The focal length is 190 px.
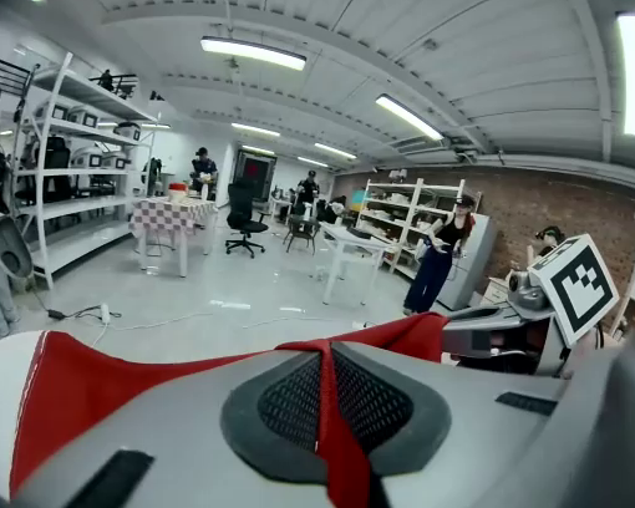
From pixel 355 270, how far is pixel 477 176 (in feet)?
8.935

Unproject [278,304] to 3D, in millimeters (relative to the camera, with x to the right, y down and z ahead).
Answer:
(-383, 491, 1776)

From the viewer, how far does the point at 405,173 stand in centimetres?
353.3

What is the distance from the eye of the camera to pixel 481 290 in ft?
7.917

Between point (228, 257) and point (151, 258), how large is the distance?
39.57 inches

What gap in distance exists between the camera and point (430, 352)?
0.151 m

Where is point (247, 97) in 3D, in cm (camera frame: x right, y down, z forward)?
(-127.0, -276.7, 265.7)

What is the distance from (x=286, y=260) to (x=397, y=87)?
2.921 meters

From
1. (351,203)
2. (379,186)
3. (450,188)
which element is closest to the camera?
(450,188)

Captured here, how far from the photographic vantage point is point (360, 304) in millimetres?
2135

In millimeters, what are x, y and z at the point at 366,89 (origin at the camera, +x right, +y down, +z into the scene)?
(673, -2342, 2091)

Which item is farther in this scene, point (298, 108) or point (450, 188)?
point (298, 108)

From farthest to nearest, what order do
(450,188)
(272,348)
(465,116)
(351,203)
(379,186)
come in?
(351,203)
(379,186)
(450,188)
(465,116)
(272,348)

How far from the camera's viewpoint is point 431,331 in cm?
16.6

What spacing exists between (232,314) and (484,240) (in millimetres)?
3339

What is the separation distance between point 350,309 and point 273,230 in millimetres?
3281

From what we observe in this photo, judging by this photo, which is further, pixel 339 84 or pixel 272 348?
pixel 339 84

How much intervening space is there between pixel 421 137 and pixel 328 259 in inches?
116.42

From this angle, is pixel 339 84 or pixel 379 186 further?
pixel 379 186

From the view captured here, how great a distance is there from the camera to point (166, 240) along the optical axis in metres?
2.437

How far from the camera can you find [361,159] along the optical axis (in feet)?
16.343

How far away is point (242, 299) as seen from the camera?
1689mm

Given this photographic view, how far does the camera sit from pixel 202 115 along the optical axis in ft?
12.390
